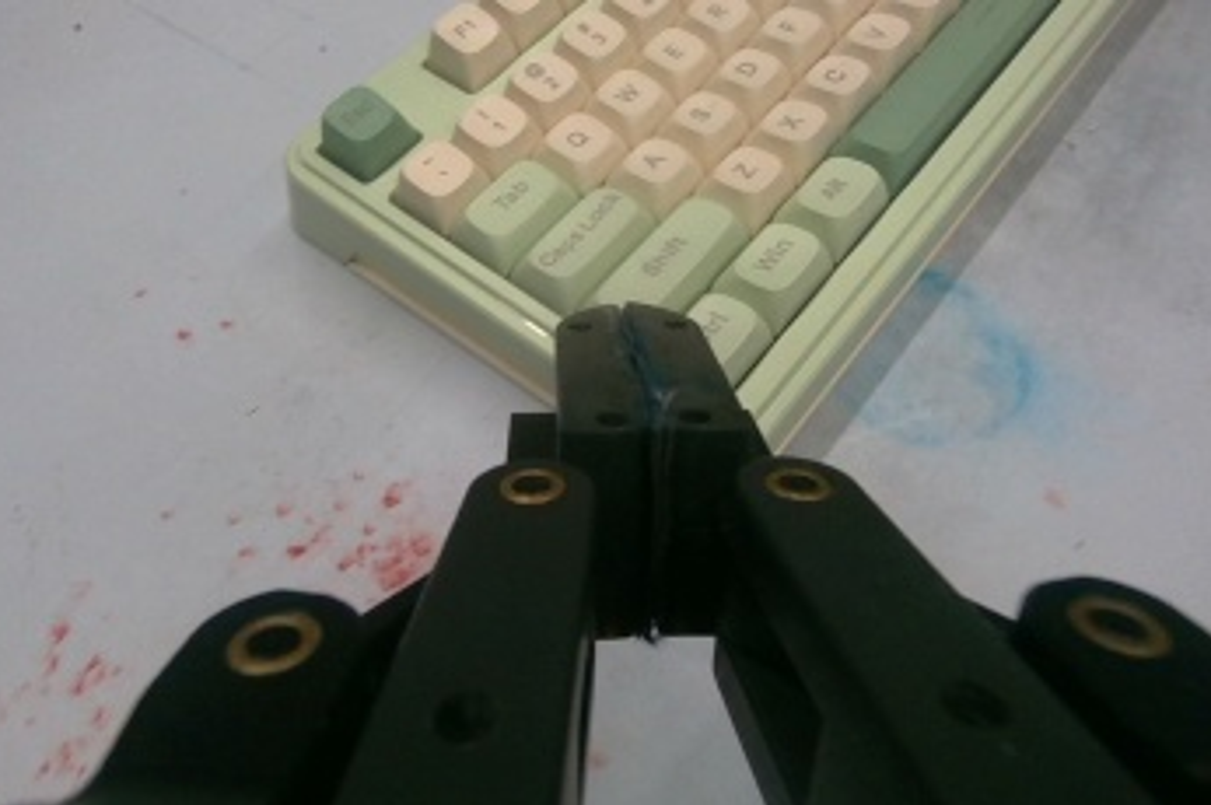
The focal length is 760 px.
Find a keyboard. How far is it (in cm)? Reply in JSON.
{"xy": [719, 159], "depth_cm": 17.9}
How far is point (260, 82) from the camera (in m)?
0.256
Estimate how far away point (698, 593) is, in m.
0.088
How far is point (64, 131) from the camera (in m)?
0.255
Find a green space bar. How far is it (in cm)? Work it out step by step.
Location: (932, 92)
Opposite edges: (920, 56), (971, 99)
Span in pixels = sqrt((971 - 920)^2 + (99 - 56)^2) = 67 px
Actual span: about 1.6 cm
Distance = focal length * actual span / span in pixels = 760 * 1.6 / 67 = 18.1 cm
